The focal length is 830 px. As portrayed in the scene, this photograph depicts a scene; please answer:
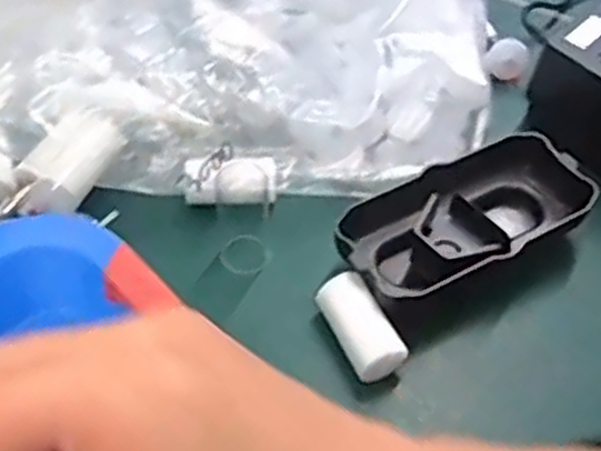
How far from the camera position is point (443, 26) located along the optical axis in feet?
1.448

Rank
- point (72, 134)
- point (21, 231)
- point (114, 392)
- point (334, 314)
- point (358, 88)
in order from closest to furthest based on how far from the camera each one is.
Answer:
1. point (114, 392)
2. point (21, 231)
3. point (334, 314)
4. point (72, 134)
5. point (358, 88)

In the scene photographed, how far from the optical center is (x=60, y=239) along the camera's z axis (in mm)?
296

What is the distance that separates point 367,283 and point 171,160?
0.106 meters

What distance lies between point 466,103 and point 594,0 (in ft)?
0.449

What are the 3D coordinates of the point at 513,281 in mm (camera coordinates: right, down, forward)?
(93, 25, 362)

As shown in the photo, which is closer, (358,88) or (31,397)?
(31,397)

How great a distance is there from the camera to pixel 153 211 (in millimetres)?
365

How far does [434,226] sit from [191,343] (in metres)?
0.215

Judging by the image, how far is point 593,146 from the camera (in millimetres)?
401

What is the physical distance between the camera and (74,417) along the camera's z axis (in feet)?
0.511

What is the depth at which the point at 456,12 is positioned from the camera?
44.5 cm

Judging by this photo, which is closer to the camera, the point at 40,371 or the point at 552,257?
the point at 40,371

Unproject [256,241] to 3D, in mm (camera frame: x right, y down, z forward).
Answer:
(-20, 7, 364)

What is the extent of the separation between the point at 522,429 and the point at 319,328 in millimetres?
90

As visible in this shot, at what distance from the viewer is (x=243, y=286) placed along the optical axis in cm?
35.6

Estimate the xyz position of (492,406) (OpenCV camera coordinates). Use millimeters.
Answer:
(77, 72, 329)

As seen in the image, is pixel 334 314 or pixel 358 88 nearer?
pixel 334 314

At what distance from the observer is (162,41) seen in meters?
0.386

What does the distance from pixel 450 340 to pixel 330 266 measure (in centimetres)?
5.9

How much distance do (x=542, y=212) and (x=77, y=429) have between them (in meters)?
0.272

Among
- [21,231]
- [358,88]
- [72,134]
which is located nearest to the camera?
[21,231]

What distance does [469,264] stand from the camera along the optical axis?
13.22 inches
